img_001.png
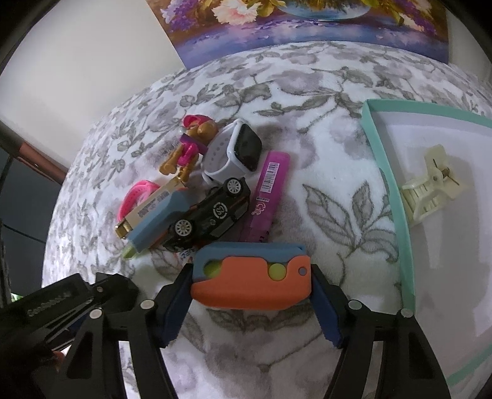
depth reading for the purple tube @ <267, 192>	14 cm.
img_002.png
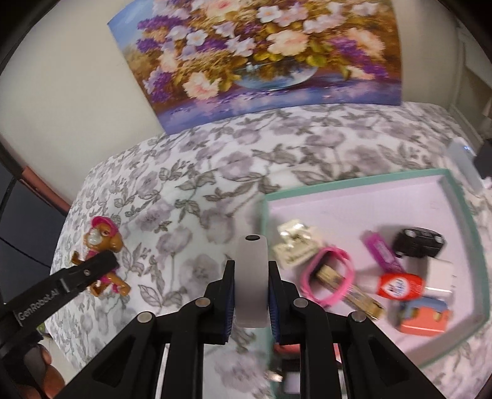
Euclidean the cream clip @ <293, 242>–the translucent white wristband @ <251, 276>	9 cm.
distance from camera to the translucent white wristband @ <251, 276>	10 cm.
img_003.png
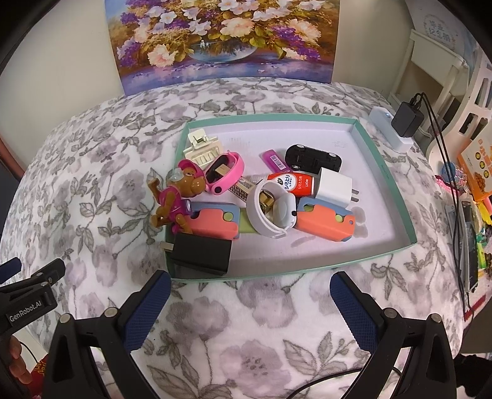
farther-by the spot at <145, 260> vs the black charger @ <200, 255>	4 cm.
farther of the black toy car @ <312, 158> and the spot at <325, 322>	The black toy car @ <312, 158>.
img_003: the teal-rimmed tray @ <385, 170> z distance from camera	23 cm.
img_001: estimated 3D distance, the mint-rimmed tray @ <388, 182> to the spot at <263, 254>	10 cm.
